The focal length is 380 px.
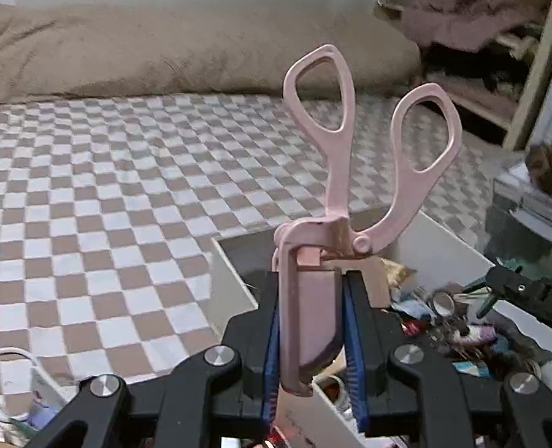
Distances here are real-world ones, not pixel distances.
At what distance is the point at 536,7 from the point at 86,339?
1.497m

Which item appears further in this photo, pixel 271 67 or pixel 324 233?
pixel 271 67

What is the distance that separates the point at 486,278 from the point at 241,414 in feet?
0.791

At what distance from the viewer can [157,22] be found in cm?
89.0

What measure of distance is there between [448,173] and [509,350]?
1.996 feet

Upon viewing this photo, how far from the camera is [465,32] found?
1039mm

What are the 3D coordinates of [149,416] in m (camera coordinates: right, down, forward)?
(-0.027, 0.041, 0.069)

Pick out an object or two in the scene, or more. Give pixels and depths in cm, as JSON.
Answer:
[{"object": "open closet nook", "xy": [474, 43], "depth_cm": 101.0}, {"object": "beige duvet", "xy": [118, 56], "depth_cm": 82.7}, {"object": "brown-and-white checkered bedspread", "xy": [38, 190], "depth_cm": 50.6}, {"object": "white container", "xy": [229, 276], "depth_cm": 31.3}]

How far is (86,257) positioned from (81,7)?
84.1 cm

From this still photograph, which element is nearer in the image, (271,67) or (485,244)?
(485,244)

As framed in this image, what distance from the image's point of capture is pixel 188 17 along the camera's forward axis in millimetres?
931

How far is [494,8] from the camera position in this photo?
962 mm

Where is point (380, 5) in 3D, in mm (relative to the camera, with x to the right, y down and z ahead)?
(434, -926, 1366)

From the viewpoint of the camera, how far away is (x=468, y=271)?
1.289 ft

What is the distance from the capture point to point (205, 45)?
89.8 cm

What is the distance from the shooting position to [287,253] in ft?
0.336

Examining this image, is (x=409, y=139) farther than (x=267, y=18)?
No

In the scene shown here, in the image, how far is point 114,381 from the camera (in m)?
0.073
